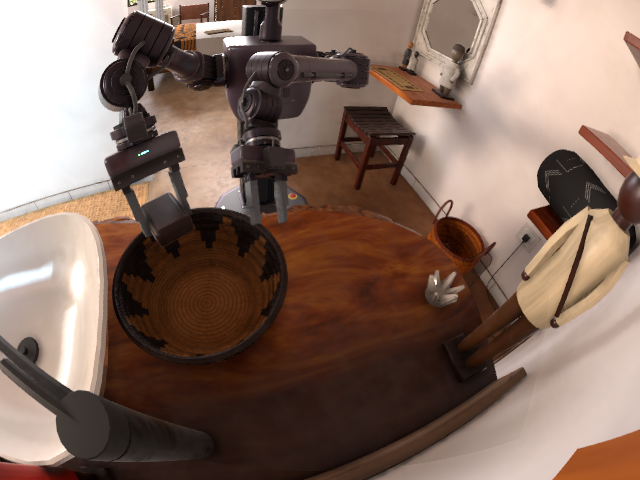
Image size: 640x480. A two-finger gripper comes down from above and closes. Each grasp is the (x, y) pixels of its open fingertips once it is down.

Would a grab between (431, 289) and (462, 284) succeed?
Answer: No

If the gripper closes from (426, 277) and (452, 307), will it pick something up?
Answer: Yes

